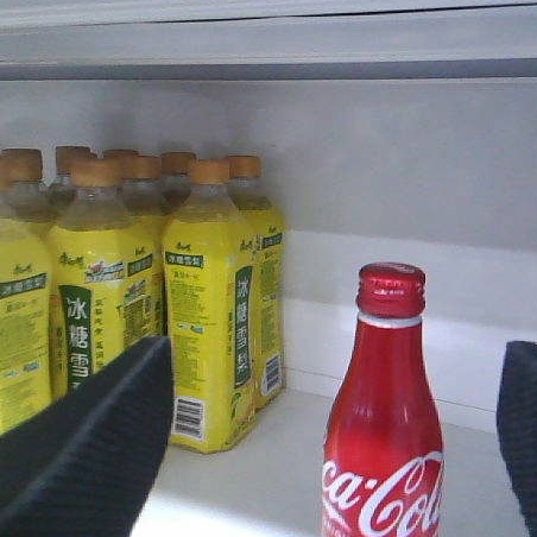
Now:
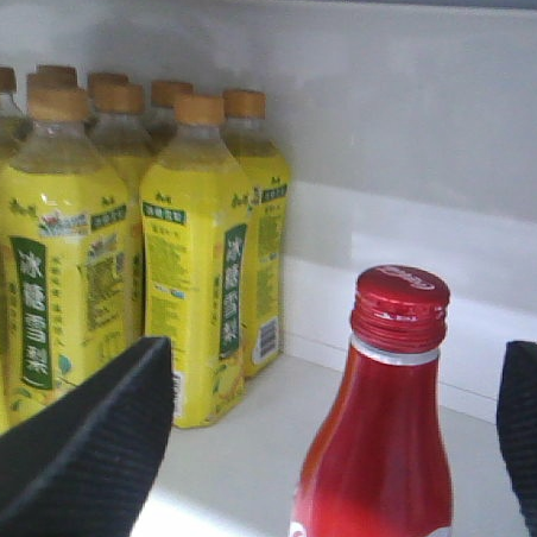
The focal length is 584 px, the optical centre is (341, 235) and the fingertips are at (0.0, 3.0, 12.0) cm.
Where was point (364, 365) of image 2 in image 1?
[368, 332]
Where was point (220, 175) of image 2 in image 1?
[230, 224]
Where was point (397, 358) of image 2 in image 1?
[392, 322]
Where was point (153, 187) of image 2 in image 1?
[174, 238]
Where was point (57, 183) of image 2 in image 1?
[100, 237]
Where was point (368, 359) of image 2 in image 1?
[371, 327]
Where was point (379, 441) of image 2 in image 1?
[384, 386]
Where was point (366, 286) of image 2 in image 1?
[367, 274]
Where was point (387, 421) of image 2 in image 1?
[388, 371]
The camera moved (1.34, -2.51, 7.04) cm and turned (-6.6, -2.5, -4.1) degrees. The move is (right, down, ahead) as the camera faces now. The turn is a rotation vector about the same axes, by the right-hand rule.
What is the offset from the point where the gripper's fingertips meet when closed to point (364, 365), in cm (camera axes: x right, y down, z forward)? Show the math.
Match in image 1: (368, 332)
Lens distortion: small
With the camera's turn undone = (368, 332) rotated by (6.6, 2.5, 4.1) degrees = (389, 267)
Shift in y = 267 - 365 = -98 px
Pixels from centre = 267 - 235 = 32 px
Depth = (focal length * move down - pixels from centre * move ahead) / shift = (584 * (-2.51) - 32 * 7.04) / (-98) = (-1465.84 - 225.28) / (-98) = -1691.12 / (-98) = 17.3 cm
Right of the camera = (x - centre x) * depth / focal length = (364 - 341) * 17.3 / 584 = 0.7 cm
Down from the camera = (y - centre y) * depth / focal length = (365 - 235) * 17.3 / 584 = 3.9 cm
From the fingertips = (right, down, depth) - fingertips = (0.7, 3.9, 17.3) - (0.0, 3.0, 12.0) = (0.7, 0.9, 5.3) cm
Would the fingertips close on that exact spot? no
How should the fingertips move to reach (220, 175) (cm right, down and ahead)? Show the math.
Match in image 1: (230, 224)
Lens distortion: small
With the camera's turn undone = (230, 224) rotated by (6.6, 2.5, 4.1) degrees = (259, 150)
Shift in x = 259 - 220 = 39 px
Pixels from centre = 259 - 341 = -82 px
Depth = (focal length * move right - pixels from centre * move ahead) / shift = (584 * 1.34 - (-82) * 7.04) / 39 = (782.56 - (-577.28)) / 39 = 1359.84 / 39 = 34.9 cm
Right of the camera = (x - centre x) * depth / focal length = (220 - 341) * 34.9 / 584 = -7.2 cm
Down from the camera = (y - centre y) * depth / focal length = (175 - 235) * 34.9 / 584 = -3.6 cm
From the fingertips = (right, down, depth) - fingertips = (-7.2, -3.6, 34.9) - (0.0, 3.0, 12.0) = (-7.2, -6.6, 22.9) cm
Would the fingertips close on that exact spot? no
